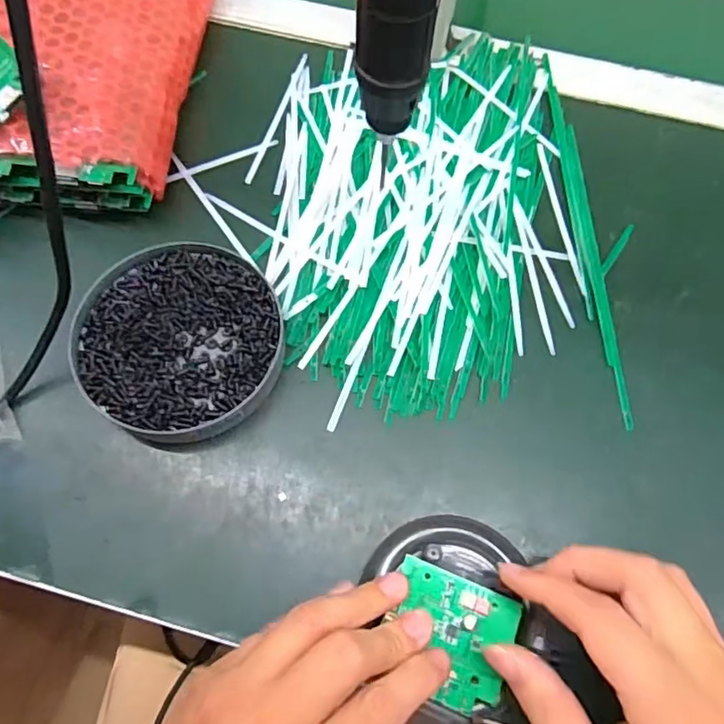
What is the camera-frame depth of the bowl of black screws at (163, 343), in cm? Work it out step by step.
Opposite edges: (69, 343), (284, 343)
Physical size parallel to the image plane ~ 12.1 cm
Size in the image = 284 - 69 = 215 px
Focal length ~ 580 px
Depth = focal length * physical size / size in the image = 580 * 12.1 / 215 = 32.6 cm
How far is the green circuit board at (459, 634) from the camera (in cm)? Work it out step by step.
Opposite edges: (461, 576), (461, 714)
Physical size parallel to the image plane ~ 6.4 cm
Size in the image = 714 - 576 = 138 px
Depth = focal length * physical size / size in the image = 580 * 6.4 / 138 = 26.9 cm
